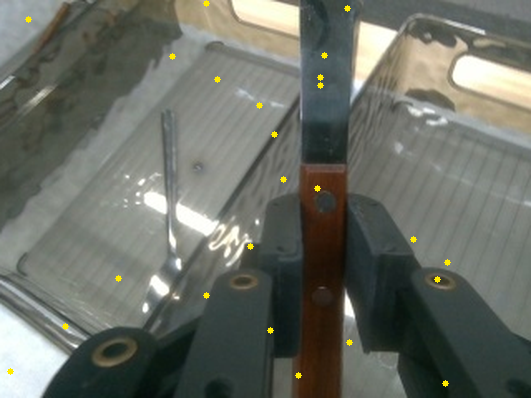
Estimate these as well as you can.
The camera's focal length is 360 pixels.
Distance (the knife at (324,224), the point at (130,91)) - 10.0 inches
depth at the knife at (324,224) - 3.6 inches
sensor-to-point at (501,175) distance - 9.6 inches
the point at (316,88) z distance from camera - 3.4 inches
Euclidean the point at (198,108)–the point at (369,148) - 5.8 inches
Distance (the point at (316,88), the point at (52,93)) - 8.6 inches
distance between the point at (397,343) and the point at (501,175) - 9.0 inches
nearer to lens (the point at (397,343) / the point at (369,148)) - the point at (397,343)
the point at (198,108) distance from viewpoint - 12.3 inches
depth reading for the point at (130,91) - 11.6 inches
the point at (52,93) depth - 9.4 inches
